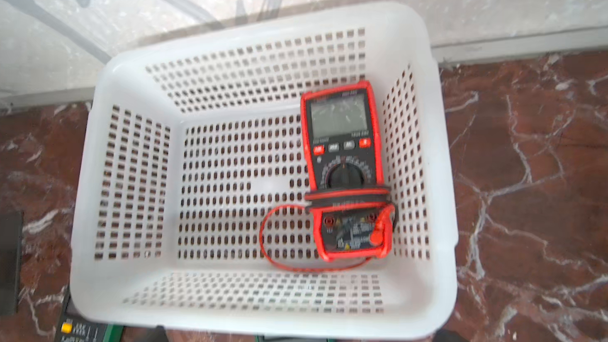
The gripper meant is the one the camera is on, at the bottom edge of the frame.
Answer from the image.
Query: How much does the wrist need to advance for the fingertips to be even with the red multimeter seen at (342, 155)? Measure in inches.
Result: approximately 7.9 in
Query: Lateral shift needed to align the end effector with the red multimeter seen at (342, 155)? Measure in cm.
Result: 4.4 cm to the right
